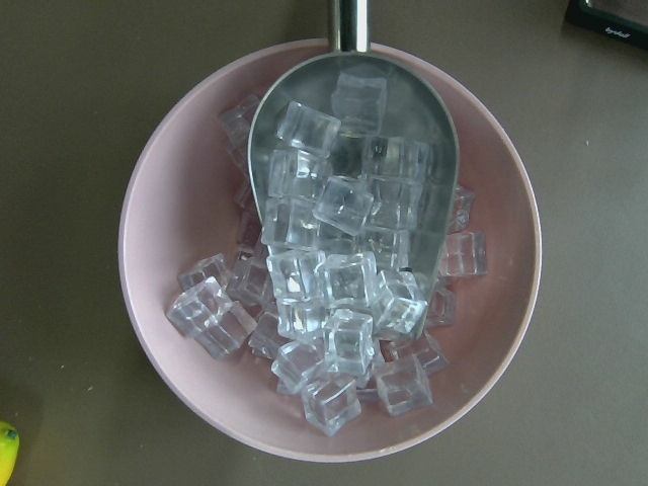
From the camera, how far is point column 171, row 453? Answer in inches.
12.5 in

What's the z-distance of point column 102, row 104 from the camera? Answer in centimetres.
31.9 cm

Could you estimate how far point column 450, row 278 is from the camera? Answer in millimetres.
278 mm

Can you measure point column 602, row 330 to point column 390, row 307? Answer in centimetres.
18.4 cm

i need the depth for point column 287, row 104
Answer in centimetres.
22.3 cm

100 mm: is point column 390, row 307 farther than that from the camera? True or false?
True

